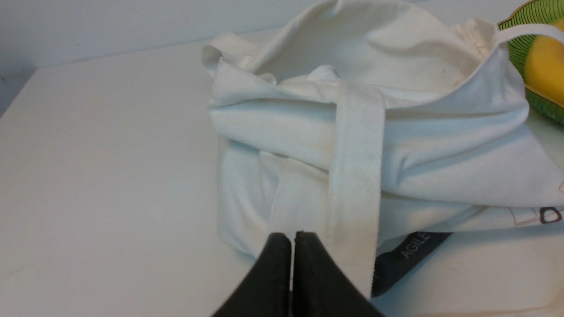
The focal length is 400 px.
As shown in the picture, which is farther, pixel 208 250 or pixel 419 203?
pixel 208 250

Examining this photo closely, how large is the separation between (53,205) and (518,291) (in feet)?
1.196

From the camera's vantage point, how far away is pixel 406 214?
23.1 cm

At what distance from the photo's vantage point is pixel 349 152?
0.537ft

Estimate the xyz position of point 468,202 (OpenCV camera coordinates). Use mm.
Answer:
(105, 23, 229)

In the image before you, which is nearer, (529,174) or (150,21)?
(529,174)

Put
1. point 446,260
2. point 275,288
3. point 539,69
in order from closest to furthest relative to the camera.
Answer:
point 275,288 → point 446,260 → point 539,69

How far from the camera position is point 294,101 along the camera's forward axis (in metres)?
0.214

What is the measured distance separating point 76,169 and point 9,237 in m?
0.082

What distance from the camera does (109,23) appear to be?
532mm

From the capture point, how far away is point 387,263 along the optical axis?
0.246m

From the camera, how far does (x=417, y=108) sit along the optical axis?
204mm

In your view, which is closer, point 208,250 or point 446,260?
point 446,260

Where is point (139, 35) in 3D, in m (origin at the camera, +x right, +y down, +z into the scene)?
(-0.197, -0.176, 0.546)

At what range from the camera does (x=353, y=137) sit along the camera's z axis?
16.5cm

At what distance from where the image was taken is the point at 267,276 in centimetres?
8.9

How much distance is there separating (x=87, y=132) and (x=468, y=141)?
37.5 cm

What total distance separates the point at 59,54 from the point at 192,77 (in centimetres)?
21.7

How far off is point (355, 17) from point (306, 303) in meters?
0.307

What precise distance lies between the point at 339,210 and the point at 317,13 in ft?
0.701

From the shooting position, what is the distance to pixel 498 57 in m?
0.222

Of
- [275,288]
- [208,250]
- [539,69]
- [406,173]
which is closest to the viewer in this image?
[275,288]

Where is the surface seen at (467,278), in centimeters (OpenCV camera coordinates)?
(11.6, 7.3, 25.3)
